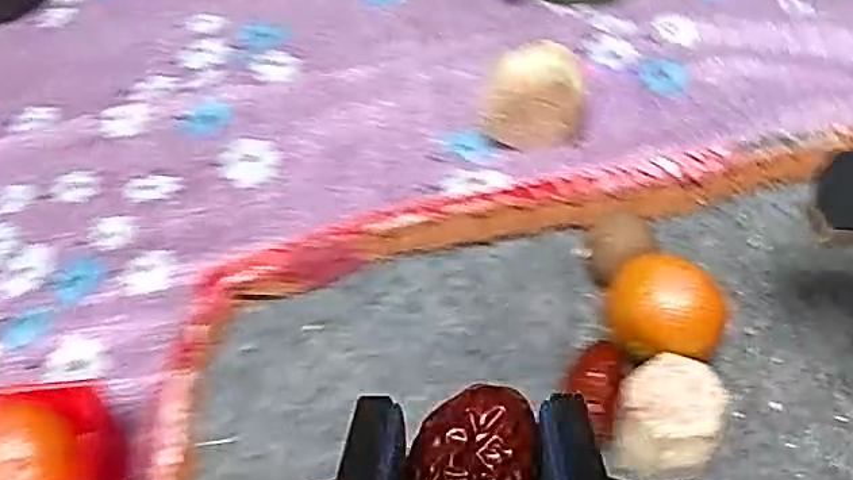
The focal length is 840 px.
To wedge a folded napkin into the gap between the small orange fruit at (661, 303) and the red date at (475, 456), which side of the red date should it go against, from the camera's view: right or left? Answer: Right.
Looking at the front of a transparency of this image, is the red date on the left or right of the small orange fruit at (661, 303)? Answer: Left.
